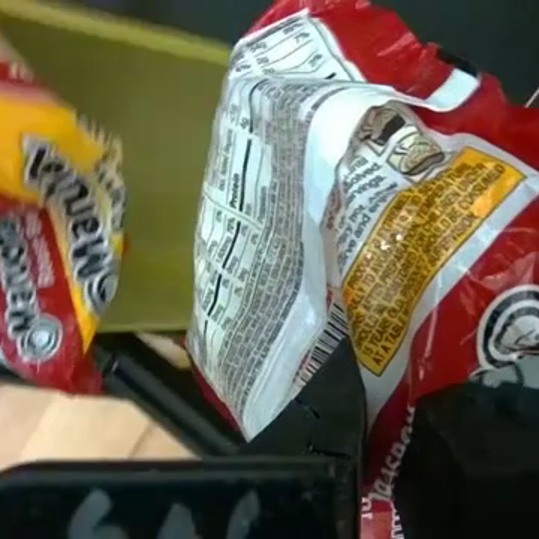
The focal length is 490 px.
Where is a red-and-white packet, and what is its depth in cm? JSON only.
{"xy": [434, 225], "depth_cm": 8.3}
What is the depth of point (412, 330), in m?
0.084
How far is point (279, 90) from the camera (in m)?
0.106
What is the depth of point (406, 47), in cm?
10.5
